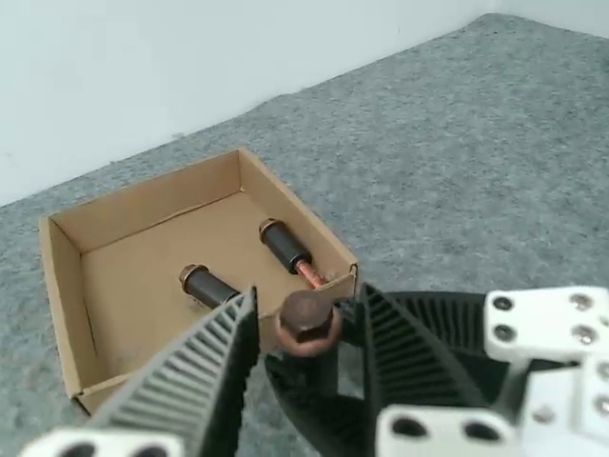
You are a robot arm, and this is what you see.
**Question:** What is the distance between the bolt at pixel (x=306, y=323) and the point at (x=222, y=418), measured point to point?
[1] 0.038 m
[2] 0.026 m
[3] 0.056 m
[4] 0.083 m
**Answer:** [1]

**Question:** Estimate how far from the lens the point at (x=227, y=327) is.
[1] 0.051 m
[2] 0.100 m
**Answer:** [2]

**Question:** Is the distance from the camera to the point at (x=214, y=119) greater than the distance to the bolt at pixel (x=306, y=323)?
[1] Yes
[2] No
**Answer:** [1]

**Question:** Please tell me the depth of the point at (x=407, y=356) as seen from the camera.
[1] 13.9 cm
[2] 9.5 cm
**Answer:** [2]

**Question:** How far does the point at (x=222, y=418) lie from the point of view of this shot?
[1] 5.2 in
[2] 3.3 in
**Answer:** [2]

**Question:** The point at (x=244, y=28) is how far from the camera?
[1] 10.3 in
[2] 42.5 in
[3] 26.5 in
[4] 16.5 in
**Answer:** [4]

